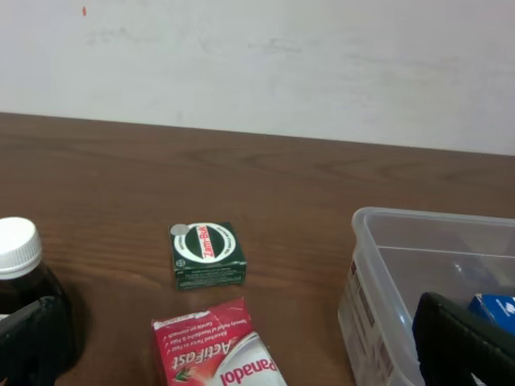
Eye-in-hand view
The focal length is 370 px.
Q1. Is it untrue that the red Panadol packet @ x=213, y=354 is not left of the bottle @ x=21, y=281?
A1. no

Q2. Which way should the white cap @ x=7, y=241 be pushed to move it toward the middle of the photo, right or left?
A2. right

